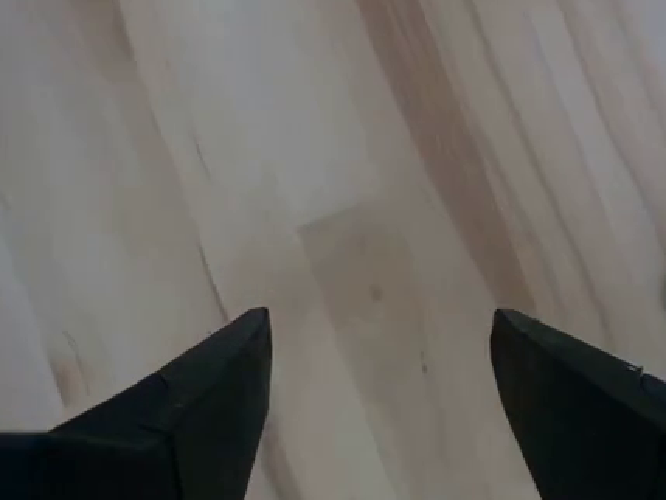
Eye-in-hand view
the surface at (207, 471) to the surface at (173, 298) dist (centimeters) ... 18.4
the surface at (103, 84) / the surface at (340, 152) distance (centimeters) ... 12.1
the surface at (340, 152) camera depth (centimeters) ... 23.9
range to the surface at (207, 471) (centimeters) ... 6.9
